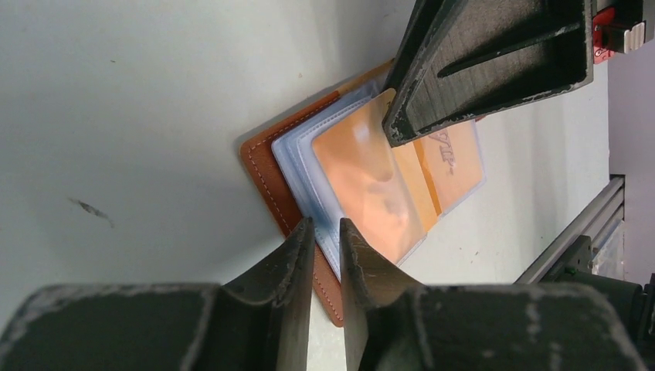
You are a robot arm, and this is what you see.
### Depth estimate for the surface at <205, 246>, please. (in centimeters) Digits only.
12.8

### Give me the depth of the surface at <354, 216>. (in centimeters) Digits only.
15.8

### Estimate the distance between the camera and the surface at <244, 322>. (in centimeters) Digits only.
4.4

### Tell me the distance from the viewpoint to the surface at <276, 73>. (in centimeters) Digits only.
14.2

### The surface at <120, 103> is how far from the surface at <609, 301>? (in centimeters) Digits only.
41.0

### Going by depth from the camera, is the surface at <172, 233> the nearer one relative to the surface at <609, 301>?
yes

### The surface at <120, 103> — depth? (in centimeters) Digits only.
10.8

